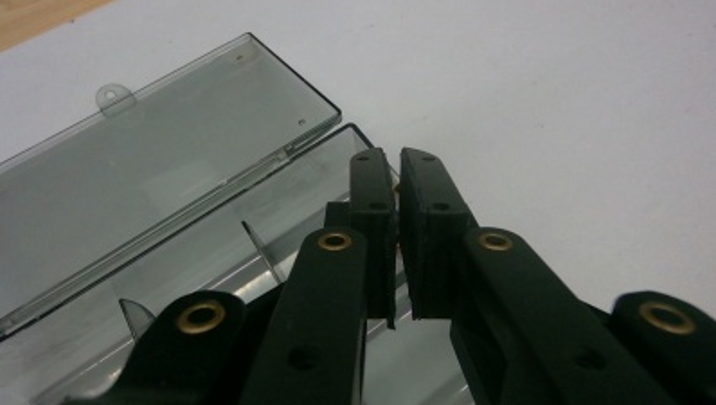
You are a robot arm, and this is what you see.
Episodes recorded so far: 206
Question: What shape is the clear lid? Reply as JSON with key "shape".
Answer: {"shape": "rectangular"}

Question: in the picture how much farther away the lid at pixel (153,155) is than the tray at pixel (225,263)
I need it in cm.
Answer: Approximately 3.2 cm.

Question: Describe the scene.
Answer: A black gripper with brass-coloured rings at its joints reaches in from the bottom of the view. Beyond and below it, an open clear plastic case with dividers lies on a white surface. A bit of wood-coloured surface shows in the top left corner.

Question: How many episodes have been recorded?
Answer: 206 episodes

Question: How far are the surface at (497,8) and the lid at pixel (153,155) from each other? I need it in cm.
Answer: Around 23.5 cm, point to point.

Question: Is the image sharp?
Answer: It is somewhat soft and grainy, but the main objects are easy to make out.

